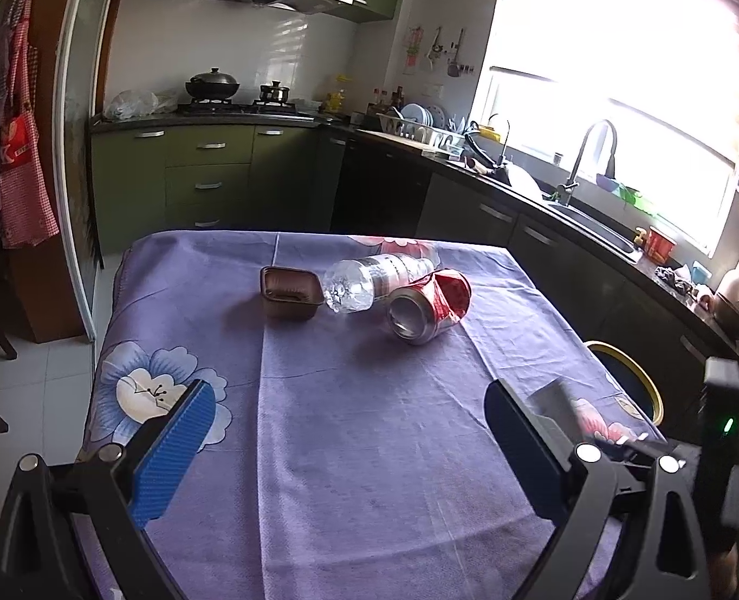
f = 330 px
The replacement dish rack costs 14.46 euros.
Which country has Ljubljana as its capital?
Slovenia.
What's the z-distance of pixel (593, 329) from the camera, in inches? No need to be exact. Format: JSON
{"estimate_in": 33}
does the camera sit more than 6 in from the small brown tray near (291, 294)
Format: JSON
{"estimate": true}
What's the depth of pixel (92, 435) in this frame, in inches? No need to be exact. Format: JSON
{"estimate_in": 7}
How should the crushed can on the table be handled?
Grip gently, avoiding any sharp edges.
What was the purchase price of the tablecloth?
Cannot be determined from the photo.
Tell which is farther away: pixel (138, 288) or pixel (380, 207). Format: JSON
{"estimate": "pixel (380, 207)"}
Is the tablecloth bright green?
No, the tablecloth is purple.
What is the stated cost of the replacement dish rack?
The replacement dish rack costs 14.46 euros.
